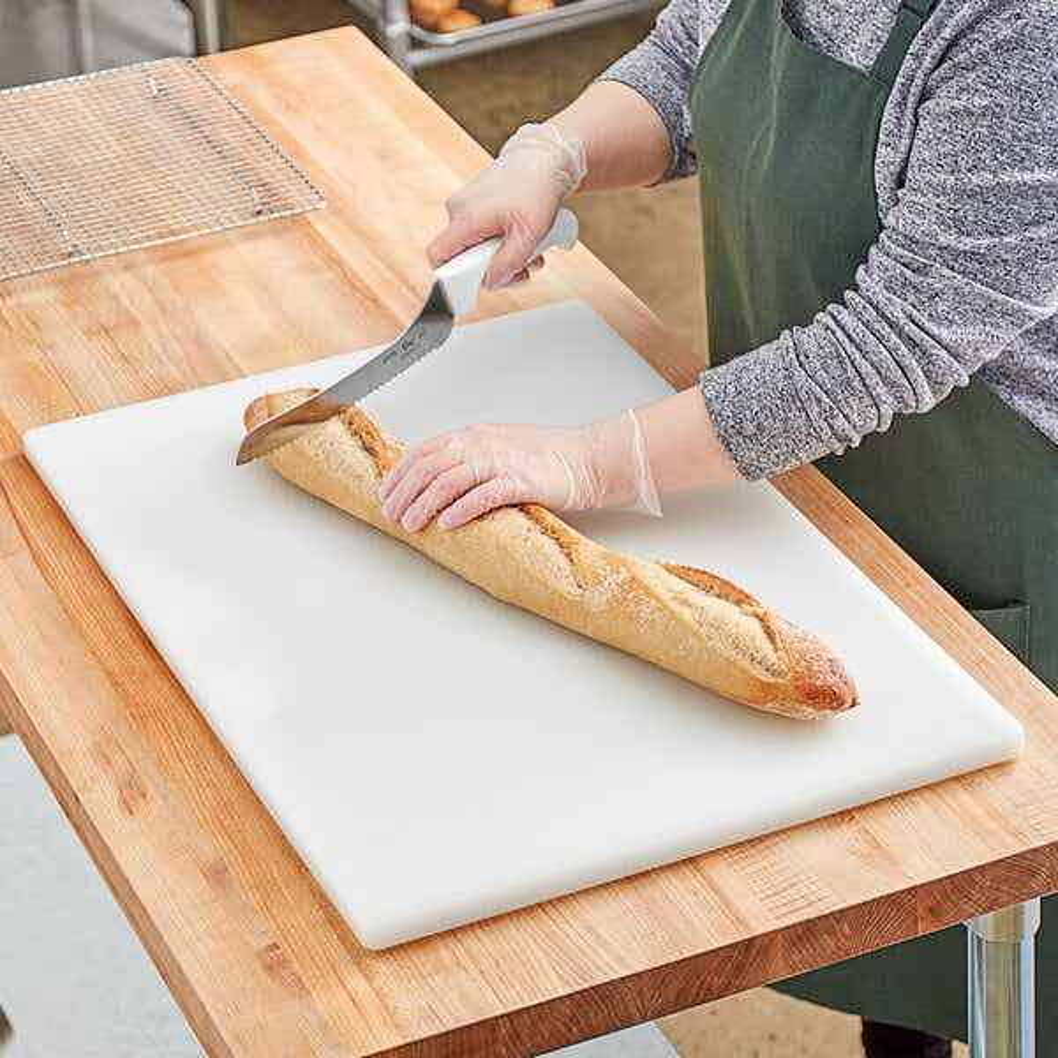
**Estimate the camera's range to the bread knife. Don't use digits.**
Two hundred thirty centimetres

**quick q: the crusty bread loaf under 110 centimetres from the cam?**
No

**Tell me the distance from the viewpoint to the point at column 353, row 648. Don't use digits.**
Two hundred ten centimetres

